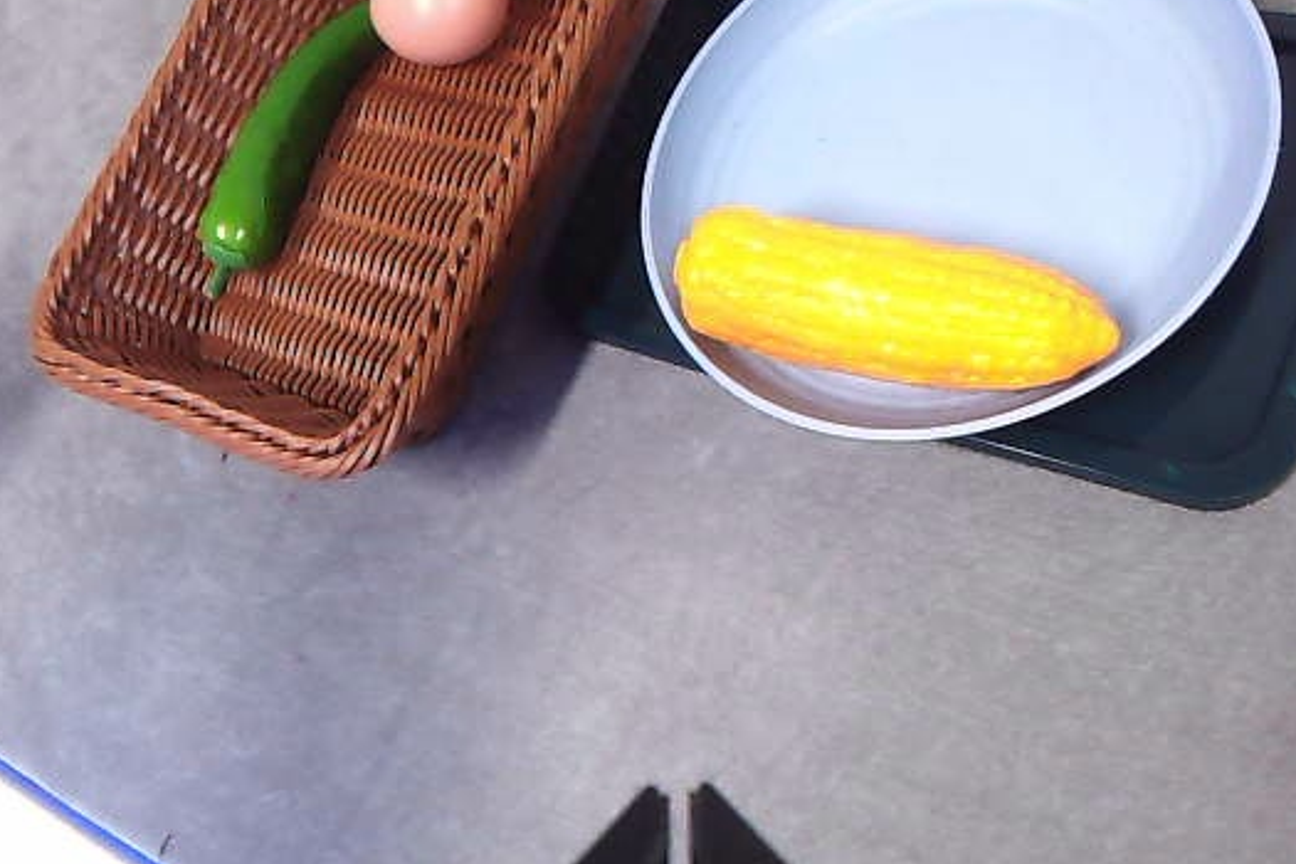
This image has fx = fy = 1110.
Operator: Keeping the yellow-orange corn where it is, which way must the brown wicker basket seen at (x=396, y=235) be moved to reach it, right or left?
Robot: right
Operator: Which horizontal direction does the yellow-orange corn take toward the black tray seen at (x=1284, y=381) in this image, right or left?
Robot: right
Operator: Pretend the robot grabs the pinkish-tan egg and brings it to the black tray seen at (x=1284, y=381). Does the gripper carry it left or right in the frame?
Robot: right
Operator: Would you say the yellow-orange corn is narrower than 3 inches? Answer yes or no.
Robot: Yes.
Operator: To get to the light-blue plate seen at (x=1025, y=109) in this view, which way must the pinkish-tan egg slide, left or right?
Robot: right
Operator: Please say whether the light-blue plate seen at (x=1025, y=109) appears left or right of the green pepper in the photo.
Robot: right
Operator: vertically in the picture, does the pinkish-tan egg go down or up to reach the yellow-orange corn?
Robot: down
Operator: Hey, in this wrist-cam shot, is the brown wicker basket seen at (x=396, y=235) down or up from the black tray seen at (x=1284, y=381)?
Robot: up
